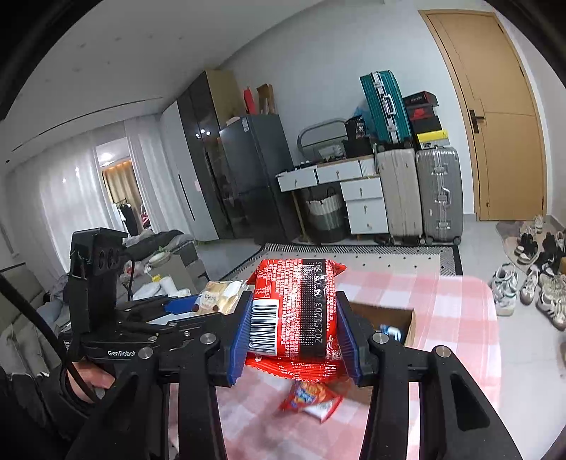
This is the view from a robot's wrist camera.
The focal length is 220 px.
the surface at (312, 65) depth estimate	2.16 m
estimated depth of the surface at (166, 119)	3.27 m
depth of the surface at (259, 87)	2.64 m
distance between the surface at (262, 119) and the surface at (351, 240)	1.91 m
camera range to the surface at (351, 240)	2.35 m
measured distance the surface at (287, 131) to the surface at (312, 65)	1.06 m
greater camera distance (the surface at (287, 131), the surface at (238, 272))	The surface at (287, 131)
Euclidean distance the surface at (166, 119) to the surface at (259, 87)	2.13 m
